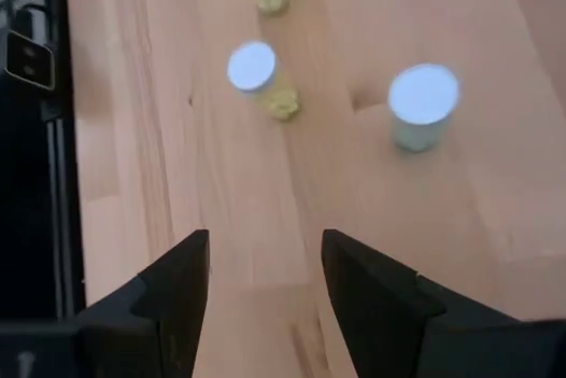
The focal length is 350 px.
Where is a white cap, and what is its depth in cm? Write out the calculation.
Pixel: (424, 88)
Edges: (423, 64), (423, 124)
Size in pixels = 124 − 64 = 60 px
Actual size ≈ 2.5 cm
Distance from the camera = focal length × actual size ÷ size in pixels = 350 × 2.5 ÷ 60 = 14.6 cm
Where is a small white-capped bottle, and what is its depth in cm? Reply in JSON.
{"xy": [258, 80], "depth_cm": 16.8}
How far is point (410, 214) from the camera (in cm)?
18.5
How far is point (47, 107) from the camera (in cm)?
30.0
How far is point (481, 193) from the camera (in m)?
0.173
